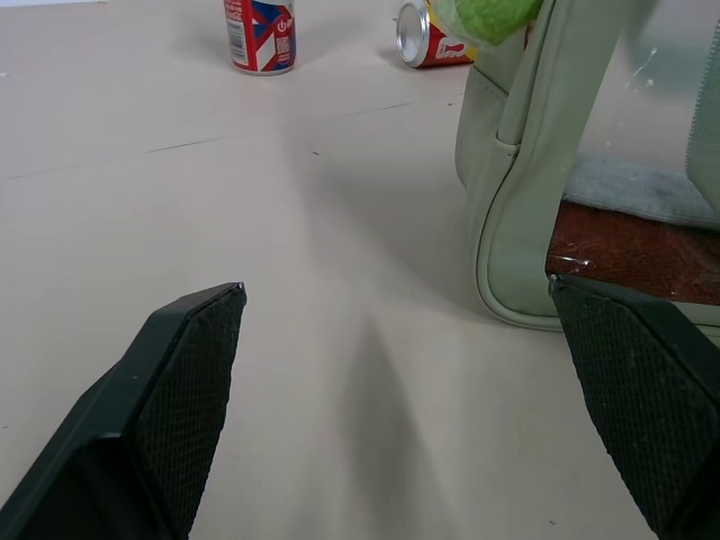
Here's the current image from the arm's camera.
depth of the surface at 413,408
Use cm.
15.2cm

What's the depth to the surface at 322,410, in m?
0.150m

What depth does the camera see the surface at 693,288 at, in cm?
17.3cm

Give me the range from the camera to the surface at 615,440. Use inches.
3.0in

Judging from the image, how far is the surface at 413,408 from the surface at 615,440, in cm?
8.3cm

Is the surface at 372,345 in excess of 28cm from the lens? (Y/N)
N

